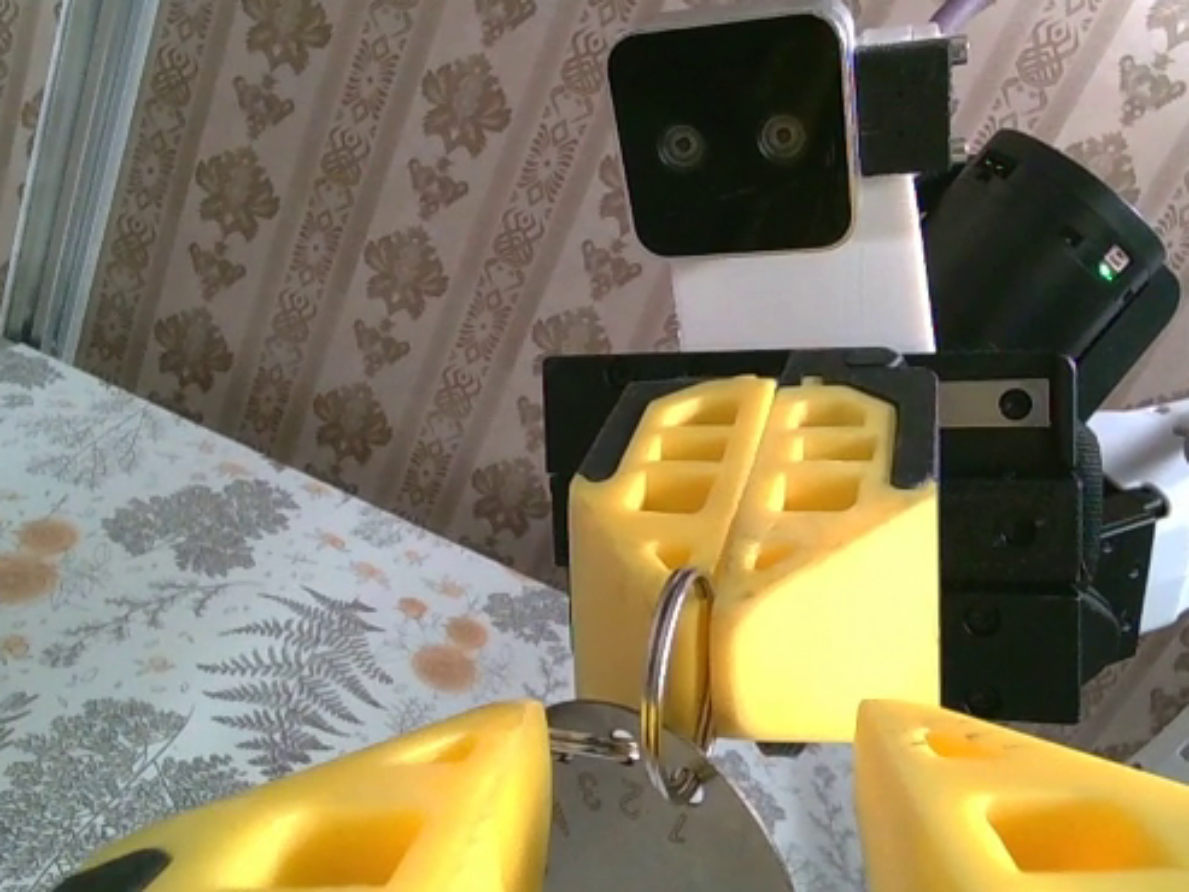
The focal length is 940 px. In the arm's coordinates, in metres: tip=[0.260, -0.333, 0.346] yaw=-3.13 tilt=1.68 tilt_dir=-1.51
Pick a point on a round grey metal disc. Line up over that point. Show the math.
Round grey metal disc: at (664, 888)
Where the gripper would land: (639, 868)
Gap right in the image ≈ 0.004 m
Gap up in the image ≈ 0.002 m
Image right, in the arm's axes = (cos(yaw), sin(yaw)) = (cos(-3.13), sin(-3.13)) = (-1.000, -0.012)
Image up, in the arm's axes = (-sin(yaw), cos(yaw)) = (0.012, -1.000)
Move = gap right * image right + gap up * image up = 0.004 * (-1.000, -0.012) + 0.002 * (0.012, -1.000) = (-0.004, -0.002) m
New position = tip + move = (0.260, -0.333) + (-0.004, -0.002) = (0.256, -0.335) m
Length of the move = sqrt((-0.004)^2 + (-0.002)^2) = 0.004 m
Lined up already (within 0.02 m)? 0.004 < 0.02, so yes
